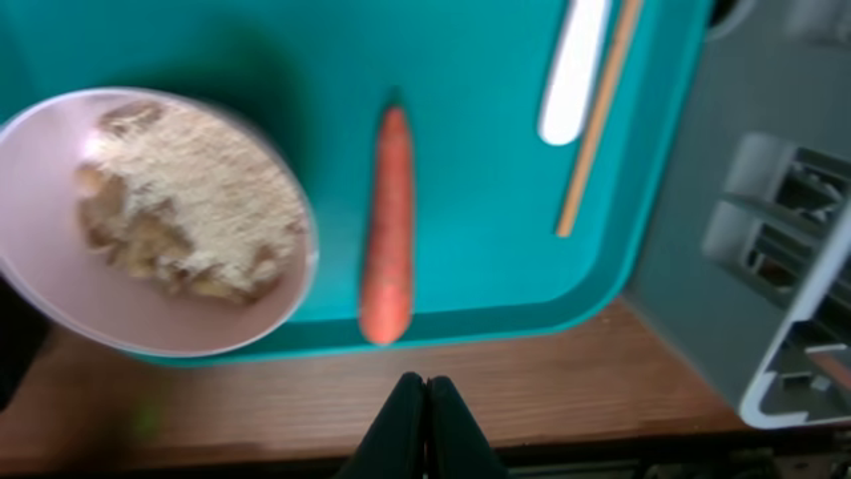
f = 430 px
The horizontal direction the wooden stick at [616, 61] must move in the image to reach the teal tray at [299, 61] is left.
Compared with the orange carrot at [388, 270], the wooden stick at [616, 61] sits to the right in the photo.
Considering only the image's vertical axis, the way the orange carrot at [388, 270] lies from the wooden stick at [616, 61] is down.
